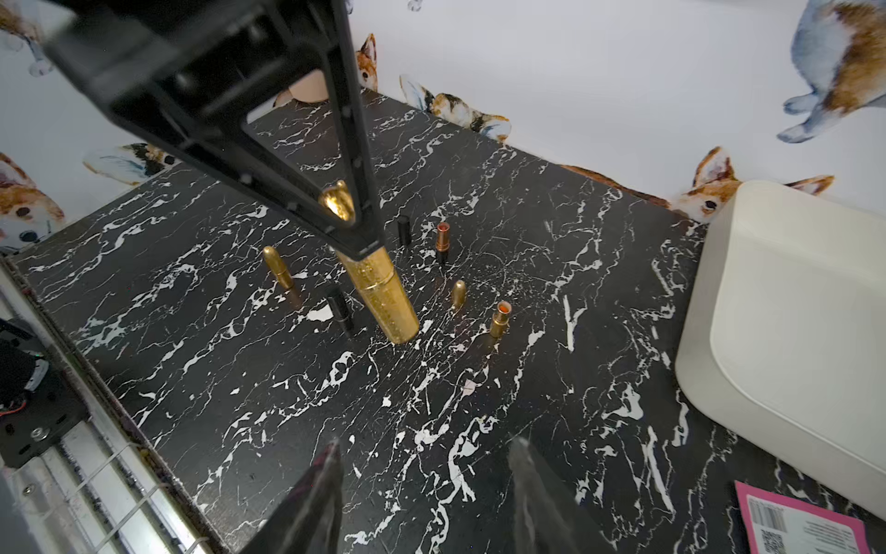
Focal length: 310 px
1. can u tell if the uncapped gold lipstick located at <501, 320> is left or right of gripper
right
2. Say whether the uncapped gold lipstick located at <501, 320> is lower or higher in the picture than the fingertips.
higher
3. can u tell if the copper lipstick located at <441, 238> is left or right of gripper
right
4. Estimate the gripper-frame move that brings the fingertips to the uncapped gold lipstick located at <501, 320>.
right by 8.3 centimetres, down by 11.9 centimetres, forward by 25.2 centimetres
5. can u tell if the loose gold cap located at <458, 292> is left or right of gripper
right
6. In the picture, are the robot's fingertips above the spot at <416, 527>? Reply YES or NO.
YES
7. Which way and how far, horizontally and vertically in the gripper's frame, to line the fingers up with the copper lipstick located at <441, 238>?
right by 1.3 centimetres, down by 5.7 centimetres
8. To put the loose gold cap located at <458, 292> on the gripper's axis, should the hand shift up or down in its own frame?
down
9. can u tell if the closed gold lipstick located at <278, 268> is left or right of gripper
left
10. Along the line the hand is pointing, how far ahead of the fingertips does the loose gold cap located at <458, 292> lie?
30.3 centimetres
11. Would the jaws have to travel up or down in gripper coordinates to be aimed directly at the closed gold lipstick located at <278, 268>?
down
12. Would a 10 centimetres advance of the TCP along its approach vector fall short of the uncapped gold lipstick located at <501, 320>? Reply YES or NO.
YES
